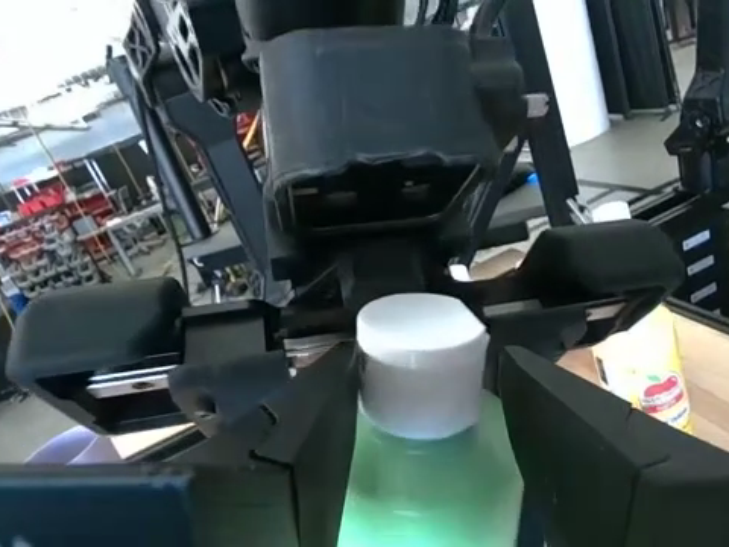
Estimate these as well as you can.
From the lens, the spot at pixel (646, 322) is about 11 in away.
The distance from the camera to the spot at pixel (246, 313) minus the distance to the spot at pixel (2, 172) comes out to -178 in.
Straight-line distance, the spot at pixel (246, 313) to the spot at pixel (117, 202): 219 in.
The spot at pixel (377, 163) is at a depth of 4 in.
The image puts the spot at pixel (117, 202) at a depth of 199 in.
